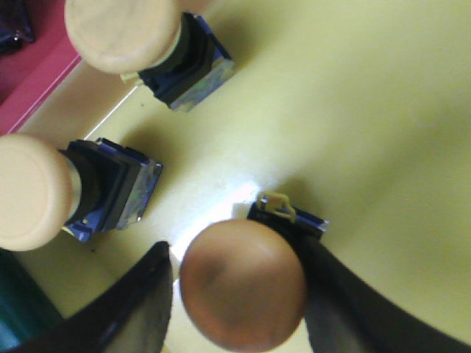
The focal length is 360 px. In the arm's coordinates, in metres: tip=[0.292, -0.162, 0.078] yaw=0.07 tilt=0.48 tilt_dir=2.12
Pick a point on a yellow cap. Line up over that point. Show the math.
Yellow cap: pixel (37, 189)
Going straight down, the gripper lands at: (242, 267)
Error right in the image ≈ -0.062 m
Error up in the image ≈ 0.026 m
Image right, in the arm's axes = (cos(yaw), sin(yaw)) = (cos(0.07), sin(0.07)) = (0.998, 0.070)
Image up, in the arm's axes = (-sin(yaw), cos(yaw)) = (-0.070, 0.998)
Move = error right * image right + error up * image up = -0.062 * (0.998, 0.070) + 0.026 * (-0.070, 0.998) = (-0.064, 0.022) m
Target = tip + move = (0.292, -0.162) + (-0.064, 0.022) = (0.228, -0.140) m
Length of the move = sqrt((-0.064)^2 + 0.022^2) = 0.068 m
Lined up before the move (within 0.02 m)? 0.068 >= 0.02, so no
